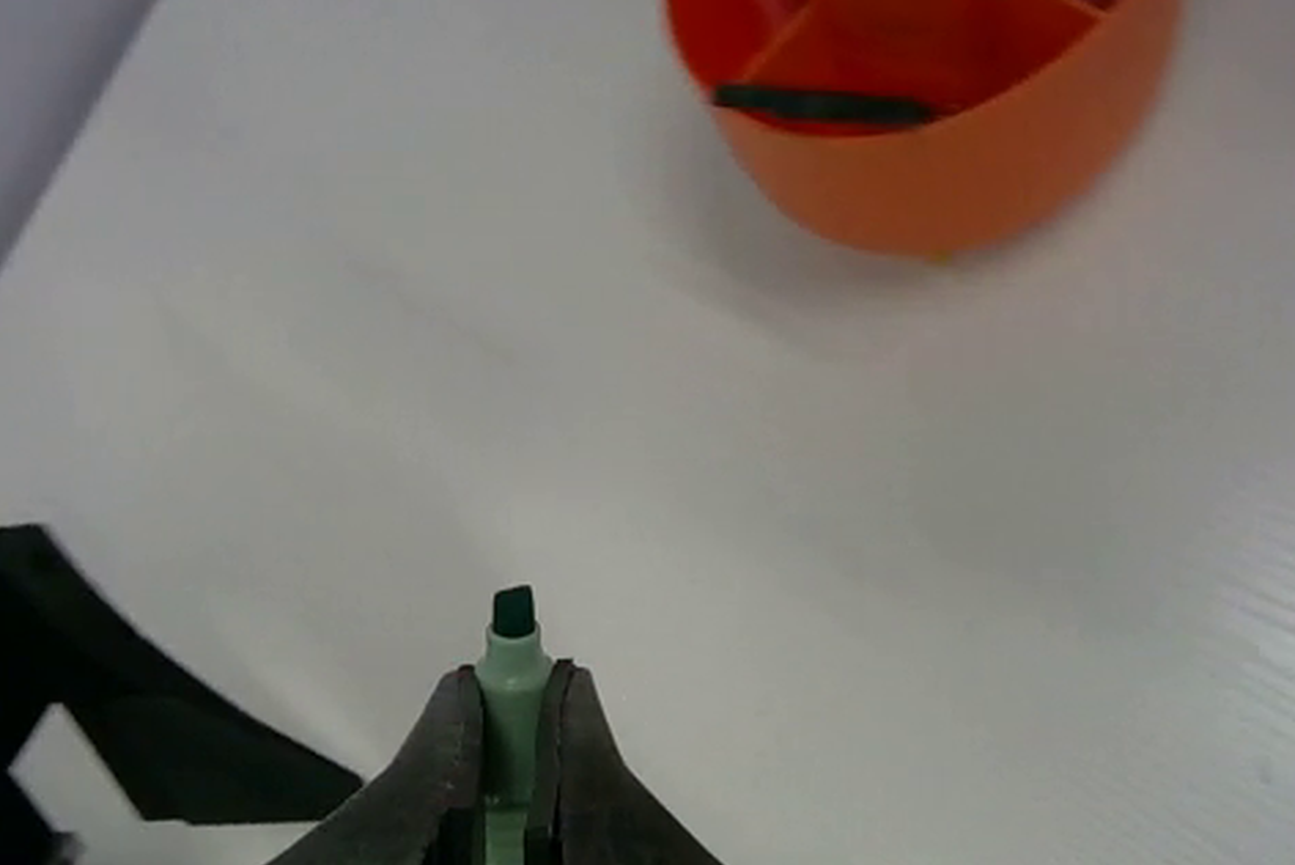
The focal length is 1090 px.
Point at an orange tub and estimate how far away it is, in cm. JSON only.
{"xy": [980, 9], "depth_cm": 30.1}
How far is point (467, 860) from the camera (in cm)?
8.4
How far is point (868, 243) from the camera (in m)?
0.363
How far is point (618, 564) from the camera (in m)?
0.407
